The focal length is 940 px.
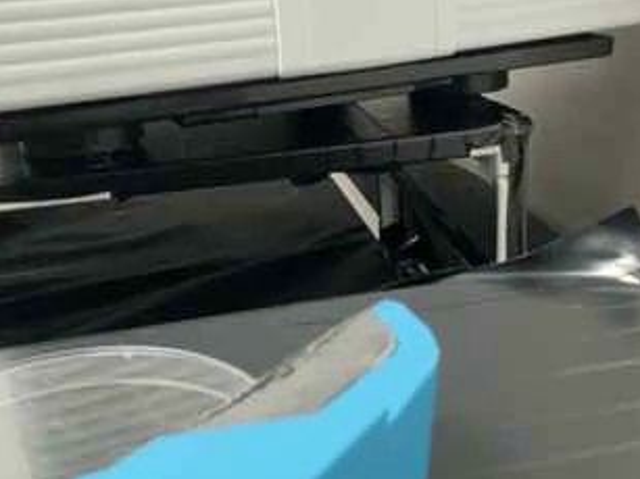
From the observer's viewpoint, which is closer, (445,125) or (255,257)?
(445,125)

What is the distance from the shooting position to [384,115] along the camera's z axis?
0.48m

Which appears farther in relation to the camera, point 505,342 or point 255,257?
point 255,257

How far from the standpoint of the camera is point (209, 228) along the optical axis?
83.1cm

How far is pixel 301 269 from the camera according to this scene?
28.78 inches

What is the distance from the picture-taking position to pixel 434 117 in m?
0.48

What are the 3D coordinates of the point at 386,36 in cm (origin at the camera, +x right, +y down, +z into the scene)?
(2.8, -8.5, 38.9)

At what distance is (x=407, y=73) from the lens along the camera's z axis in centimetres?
40.7

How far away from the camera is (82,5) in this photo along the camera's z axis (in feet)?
1.14

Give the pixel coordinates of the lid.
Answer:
[42, 423]

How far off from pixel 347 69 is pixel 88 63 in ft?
0.35

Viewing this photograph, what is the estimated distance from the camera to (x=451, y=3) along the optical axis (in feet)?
1.29

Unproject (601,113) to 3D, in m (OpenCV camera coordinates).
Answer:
(0.167, -0.075, 0.555)

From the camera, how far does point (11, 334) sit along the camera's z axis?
2.186ft

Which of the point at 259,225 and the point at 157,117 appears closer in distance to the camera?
the point at 157,117

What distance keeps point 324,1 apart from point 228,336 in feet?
0.59

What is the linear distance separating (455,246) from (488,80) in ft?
0.75

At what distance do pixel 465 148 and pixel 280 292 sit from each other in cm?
25.5
